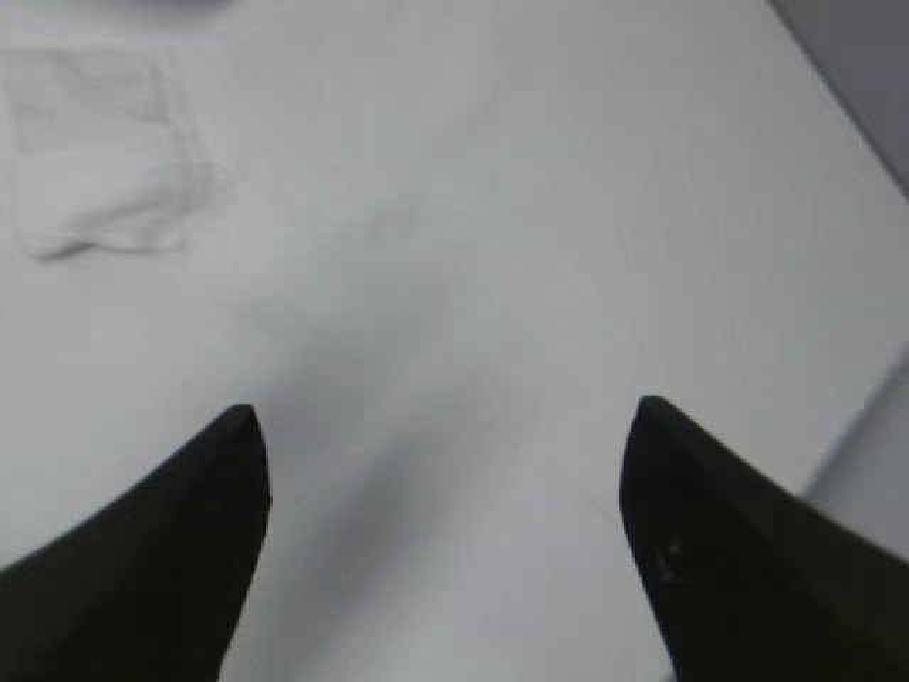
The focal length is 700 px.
Query: What left-right shift would put the TCP in line with the flat wad at pixel [100, 149]? Use centimeters. No need to be exact.
Result: left by 14 cm
Query: To point my fingers straight at the flat wad at pixel [100, 149], up or down in my image?
Result: up
Query: What is the remaining forward travel for the fingers to reach the flat wad at pixel [100, 149]? Use centimeters. No need to be exact.
Result: approximately 19 cm
